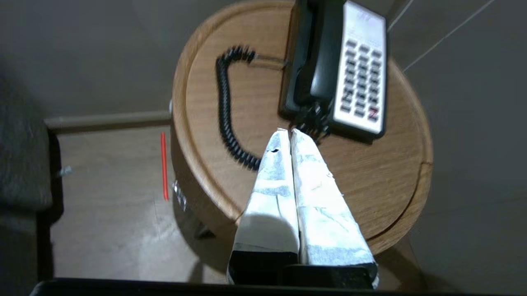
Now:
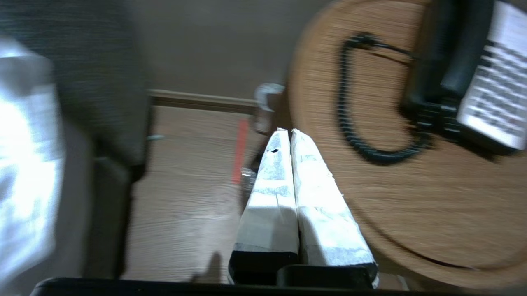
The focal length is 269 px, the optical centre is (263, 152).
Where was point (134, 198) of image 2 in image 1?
[53, 244]
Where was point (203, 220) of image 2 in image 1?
[138, 246]
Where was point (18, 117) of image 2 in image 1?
out of view
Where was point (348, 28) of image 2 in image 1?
[222, 43]
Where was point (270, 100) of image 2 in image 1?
hidden
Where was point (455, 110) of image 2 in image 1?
[323, 109]
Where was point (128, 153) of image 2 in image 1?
[27, 202]
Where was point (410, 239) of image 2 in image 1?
hidden
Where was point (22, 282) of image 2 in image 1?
out of view
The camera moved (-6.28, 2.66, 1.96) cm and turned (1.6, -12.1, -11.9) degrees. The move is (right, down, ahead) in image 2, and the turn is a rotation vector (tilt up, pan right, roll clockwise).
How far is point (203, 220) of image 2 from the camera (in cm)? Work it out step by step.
In image 1: (138, 246)
Lens distortion: small
Corrected for the turn = (138, 246) rotated by (-1.6, 12.1, 11.9) degrees = (185, 227)
Parallax in x = 185 - 203 = -18 px
Pixels from centre = 185 - 263 = -78 px
Depth = (focal length · move right - pixels from centre · move ahead) / parallax = (269 · (-6.28) - (-78) · 1.96) / (-18) = (-1689.32 - (-152.88)) / (-18) = -1536.44 / (-18) = 85.4 cm
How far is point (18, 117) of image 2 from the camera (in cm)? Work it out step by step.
In image 1: out of view, so can't triangulate
Depth by eye ≈ 25.8 cm
